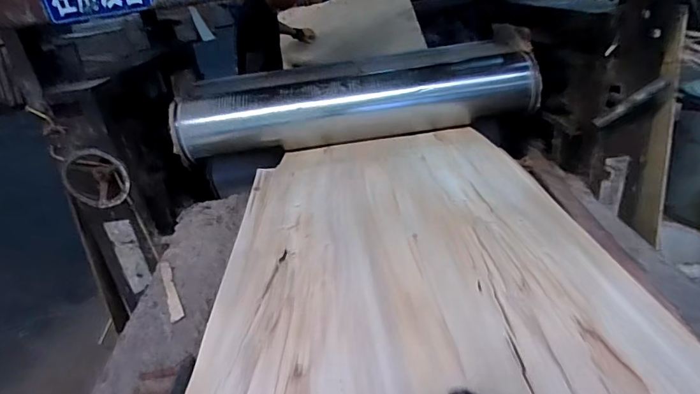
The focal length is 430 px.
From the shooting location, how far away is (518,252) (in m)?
0.689

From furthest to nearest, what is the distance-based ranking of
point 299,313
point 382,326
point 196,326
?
point 196,326 → point 299,313 → point 382,326

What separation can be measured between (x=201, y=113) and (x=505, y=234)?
3.066ft

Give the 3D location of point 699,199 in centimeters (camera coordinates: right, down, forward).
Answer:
(153.0, 1.0, 186.5)

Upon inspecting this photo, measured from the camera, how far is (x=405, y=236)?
30.37 inches

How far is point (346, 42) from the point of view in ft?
8.865

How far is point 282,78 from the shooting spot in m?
1.291

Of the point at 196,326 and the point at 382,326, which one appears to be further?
the point at 196,326

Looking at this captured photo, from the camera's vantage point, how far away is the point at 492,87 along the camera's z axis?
1.256m

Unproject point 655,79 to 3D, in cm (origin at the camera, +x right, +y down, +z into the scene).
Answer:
(76.7, -29.6, 107.2)

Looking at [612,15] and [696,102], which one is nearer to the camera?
[612,15]

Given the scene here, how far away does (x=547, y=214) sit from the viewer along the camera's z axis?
0.816 m

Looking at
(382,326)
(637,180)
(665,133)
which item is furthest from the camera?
(637,180)

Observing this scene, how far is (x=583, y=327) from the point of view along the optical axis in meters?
0.541

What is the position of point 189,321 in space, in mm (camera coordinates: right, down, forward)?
(-343, 264, 907)

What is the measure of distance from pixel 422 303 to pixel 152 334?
60.1cm

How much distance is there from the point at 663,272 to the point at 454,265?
1.698 ft

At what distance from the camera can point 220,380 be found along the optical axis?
0.543 m

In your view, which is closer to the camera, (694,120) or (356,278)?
(356,278)

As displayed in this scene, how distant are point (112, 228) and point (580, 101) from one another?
1.392 metres

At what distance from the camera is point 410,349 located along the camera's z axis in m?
0.523

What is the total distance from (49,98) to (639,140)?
1.567 meters

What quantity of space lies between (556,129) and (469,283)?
957 millimetres
